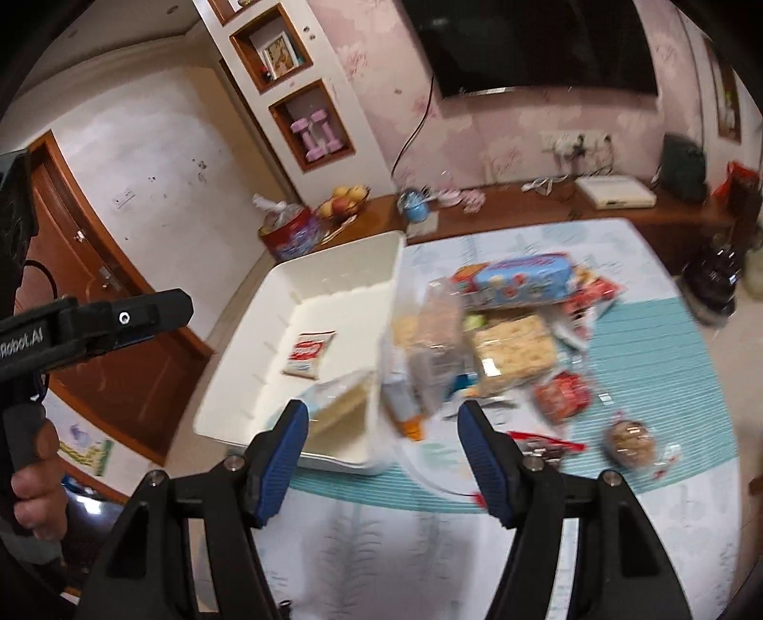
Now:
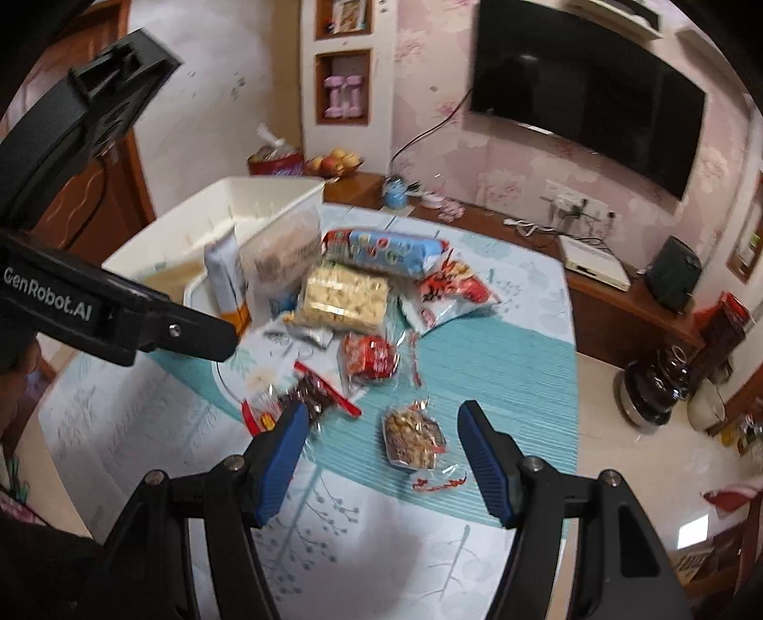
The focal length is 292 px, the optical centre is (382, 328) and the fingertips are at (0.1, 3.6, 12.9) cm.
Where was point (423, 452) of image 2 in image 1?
[648, 450]
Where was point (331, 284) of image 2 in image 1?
[499, 343]
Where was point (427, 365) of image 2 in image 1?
[605, 375]
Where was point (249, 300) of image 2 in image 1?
[426, 397]
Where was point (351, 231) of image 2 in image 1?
[472, 276]
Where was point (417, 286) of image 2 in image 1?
[560, 307]
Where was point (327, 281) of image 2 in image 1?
[493, 342]
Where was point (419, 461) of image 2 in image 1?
[648, 458]
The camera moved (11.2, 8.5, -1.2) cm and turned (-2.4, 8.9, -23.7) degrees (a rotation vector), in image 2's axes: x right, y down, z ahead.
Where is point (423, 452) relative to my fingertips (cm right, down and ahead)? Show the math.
Match in image 1: (648, 450)
Lens distortion: too large to triangulate
Depth ≈ 20.1 cm
Right of the camera ≈ 3.0 cm
Down from the camera ≈ 9.1 cm
Offset = (right, down, depth) − fingertips = (3.0, 9.1, 20.1) − (0.1, 3.6, 12.9) = (2.9, 5.5, 7.2) cm
Would the fingertips close on that exact spot? no
